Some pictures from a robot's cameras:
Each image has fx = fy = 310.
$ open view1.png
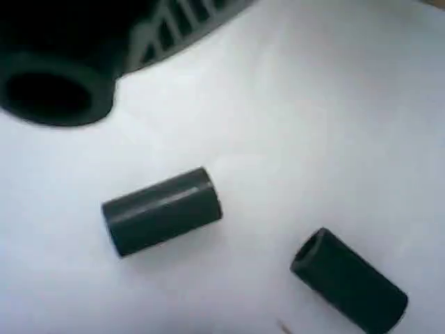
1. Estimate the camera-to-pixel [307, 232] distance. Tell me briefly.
That's 25.9cm.
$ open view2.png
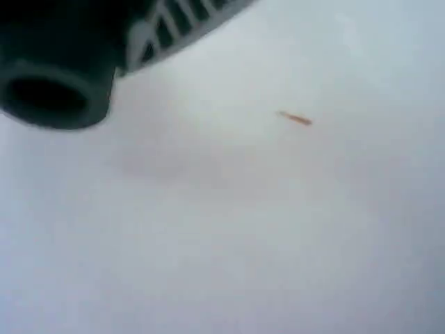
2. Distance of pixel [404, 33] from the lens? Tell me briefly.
The camera is 12.9cm from pixel [404, 33].
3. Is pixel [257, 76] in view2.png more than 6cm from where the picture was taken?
Yes.
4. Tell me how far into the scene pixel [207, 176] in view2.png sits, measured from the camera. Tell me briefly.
Depth: 16.6cm.
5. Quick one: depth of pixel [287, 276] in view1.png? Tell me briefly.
The depth is 25.9cm.
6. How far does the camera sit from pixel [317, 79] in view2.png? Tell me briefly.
The depth is 13.9cm.
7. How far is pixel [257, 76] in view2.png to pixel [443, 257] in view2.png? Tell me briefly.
Close to 14.4cm.
